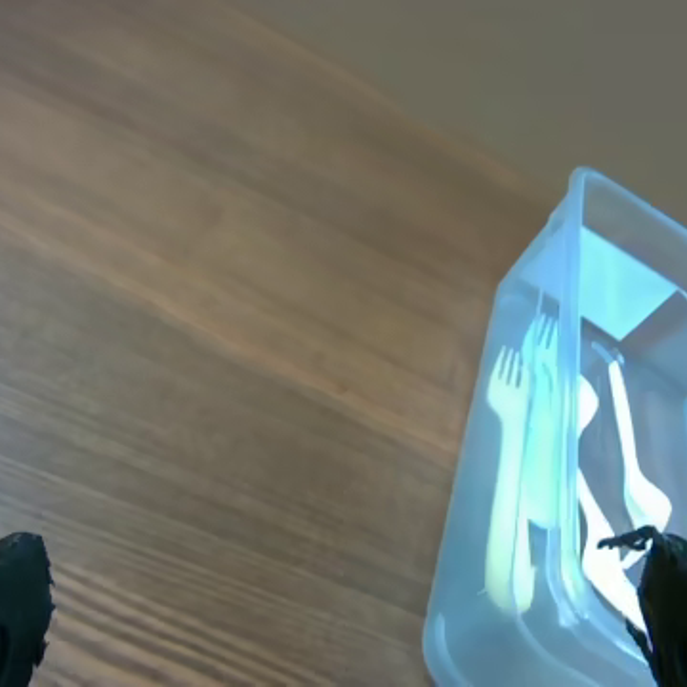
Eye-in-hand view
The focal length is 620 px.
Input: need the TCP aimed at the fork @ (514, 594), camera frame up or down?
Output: down
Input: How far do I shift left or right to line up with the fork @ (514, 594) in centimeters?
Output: right 5.4
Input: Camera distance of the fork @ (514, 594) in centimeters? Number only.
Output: 19.9
